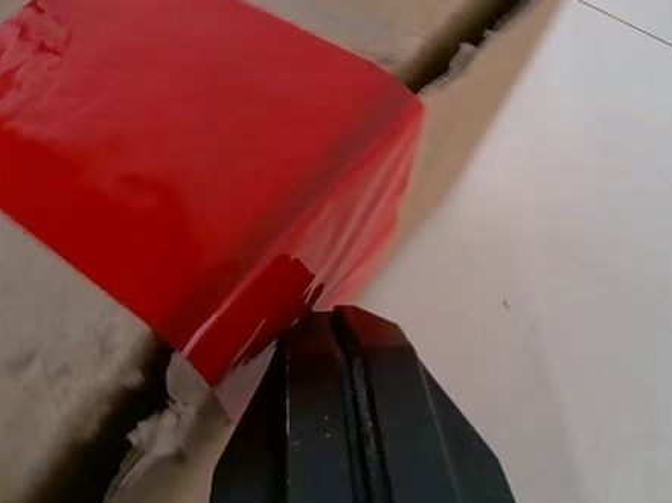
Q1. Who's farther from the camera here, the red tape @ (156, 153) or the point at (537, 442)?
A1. The point at (537, 442).

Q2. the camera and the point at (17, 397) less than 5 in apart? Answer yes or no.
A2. Yes.

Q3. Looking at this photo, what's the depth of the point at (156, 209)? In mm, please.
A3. ~70 mm.

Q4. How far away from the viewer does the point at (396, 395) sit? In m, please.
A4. ~0.068 m.

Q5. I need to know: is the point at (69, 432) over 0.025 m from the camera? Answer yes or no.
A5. Yes.

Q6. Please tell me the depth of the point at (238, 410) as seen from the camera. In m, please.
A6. ~0.074 m.

